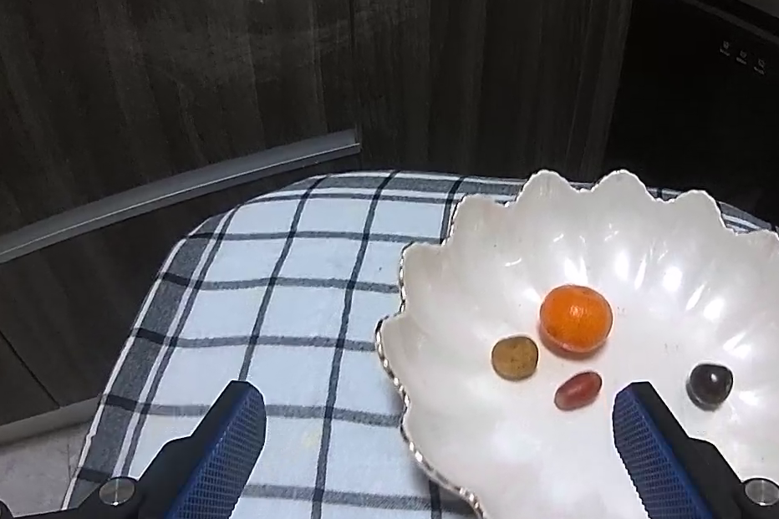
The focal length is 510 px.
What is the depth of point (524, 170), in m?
0.83
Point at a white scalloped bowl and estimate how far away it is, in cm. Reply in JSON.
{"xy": [730, 268], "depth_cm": 32.8}
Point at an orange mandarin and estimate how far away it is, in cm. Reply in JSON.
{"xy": [575, 320], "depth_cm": 30.1}
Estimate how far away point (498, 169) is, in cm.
80.3
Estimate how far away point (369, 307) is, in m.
0.36
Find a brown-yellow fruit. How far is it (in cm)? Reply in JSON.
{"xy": [514, 356], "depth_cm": 29.8}
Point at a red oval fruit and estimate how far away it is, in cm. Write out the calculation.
Position in the image: (577, 389)
Edges: (554, 404), (601, 380)
Size in the image = √((601 − 554)² + (404 − 380)²) = 53 px
True size ≈ 3.1 cm
Distance from the camera = focal length × true size ÷ size in the image = 510 × 3.1 ÷ 53 = 29.8 cm
